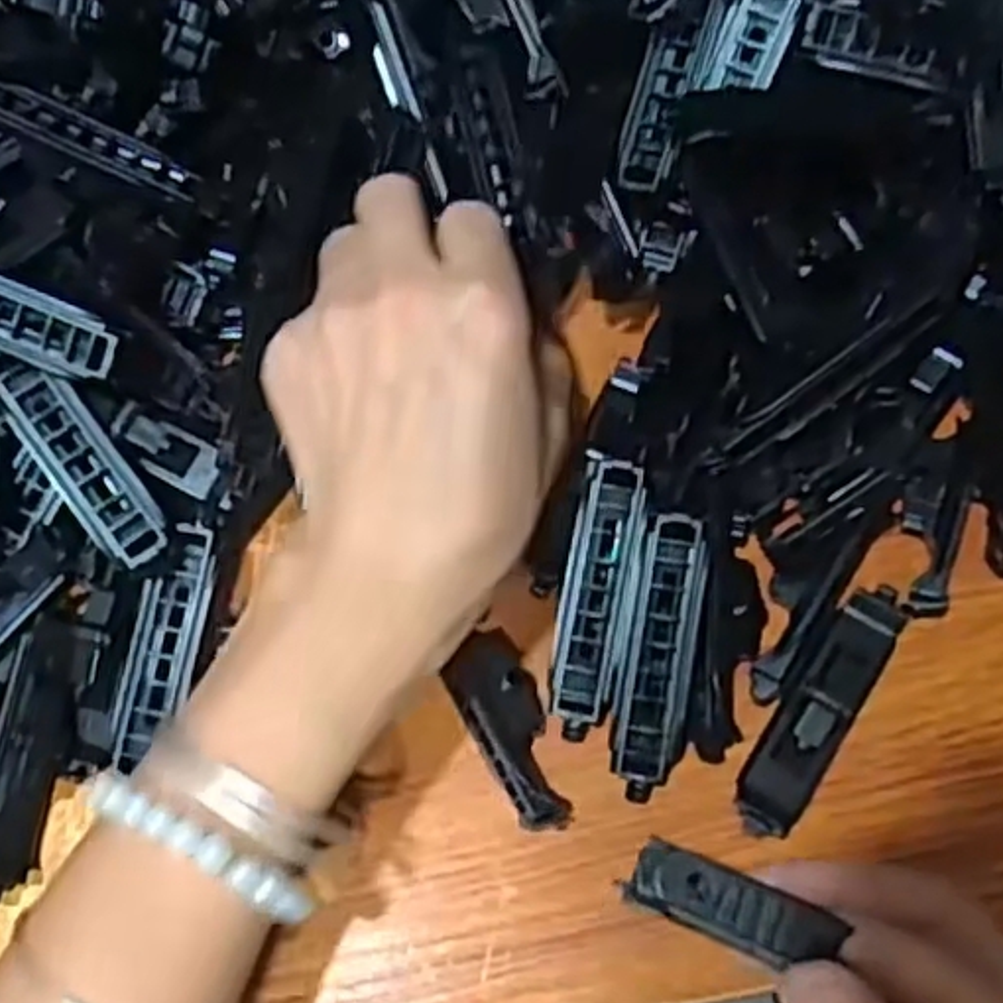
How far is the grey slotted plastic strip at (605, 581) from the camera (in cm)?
33.9
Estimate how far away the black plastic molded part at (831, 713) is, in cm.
32.8
